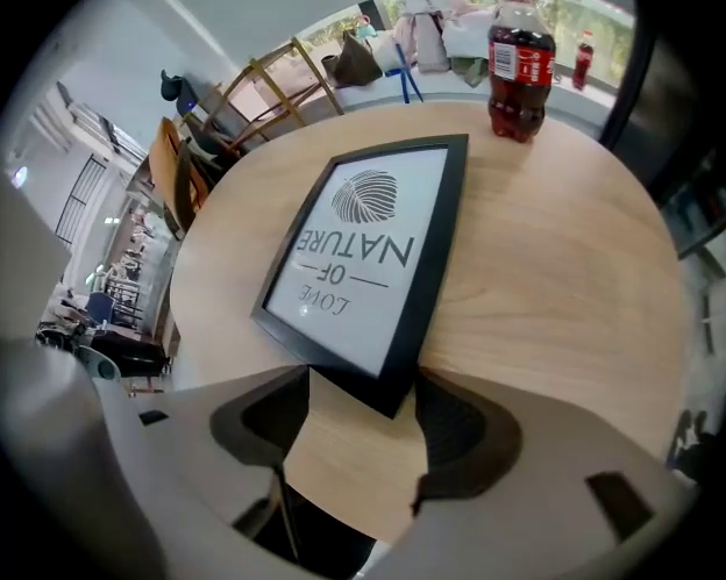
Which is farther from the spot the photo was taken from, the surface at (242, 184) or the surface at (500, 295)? Between the surface at (242, 184) and the surface at (500, 295), the one lying at greater depth is the surface at (242, 184).
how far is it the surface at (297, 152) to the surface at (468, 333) The surface at (297, 152) and the surface at (468, 333) are 36.8 centimetres apart.
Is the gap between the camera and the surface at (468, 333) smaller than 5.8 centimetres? No
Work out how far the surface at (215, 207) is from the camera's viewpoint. From the viewpoint of this photo, the surface at (215, 207) is 36.1 centimetres away.
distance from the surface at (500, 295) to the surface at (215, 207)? The real-world distance between the surface at (500, 295) and the surface at (215, 207) is approximately 59.1 centimetres.
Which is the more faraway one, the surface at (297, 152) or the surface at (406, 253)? Comparing the surface at (297, 152) with the surface at (406, 253), the object at greater depth is the surface at (297, 152).
